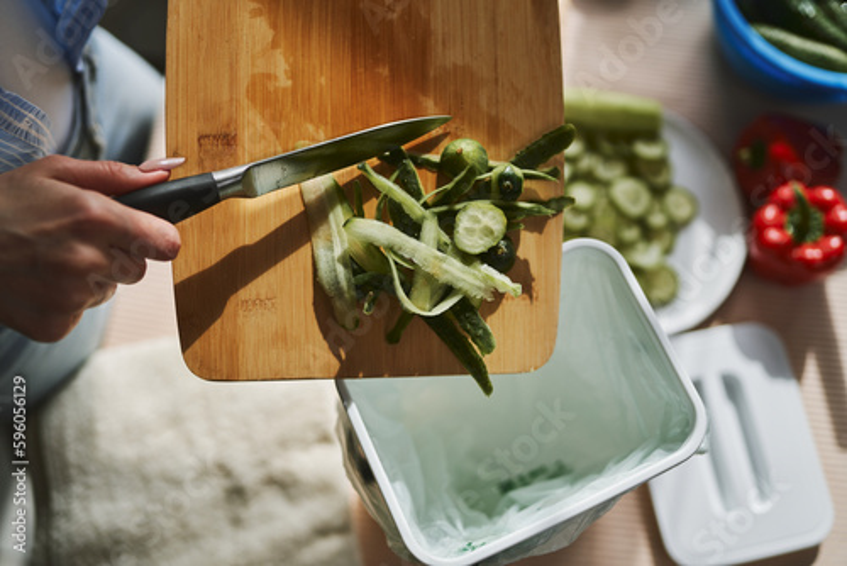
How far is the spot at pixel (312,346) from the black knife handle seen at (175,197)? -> 13.1 centimetres
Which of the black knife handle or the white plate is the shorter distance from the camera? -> the black knife handle
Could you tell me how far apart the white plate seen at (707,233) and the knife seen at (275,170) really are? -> 38.8 centimetres
